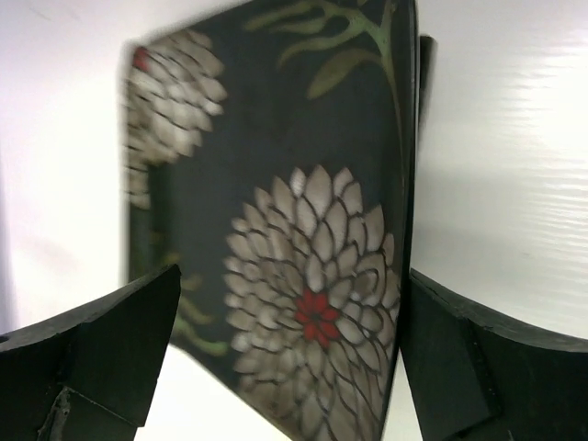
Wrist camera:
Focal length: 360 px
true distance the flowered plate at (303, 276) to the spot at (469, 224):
0.083 metres
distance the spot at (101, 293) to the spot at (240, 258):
0.219 metres
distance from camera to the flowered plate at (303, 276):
0.165 metres
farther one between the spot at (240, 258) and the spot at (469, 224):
The spot at (240, 258)
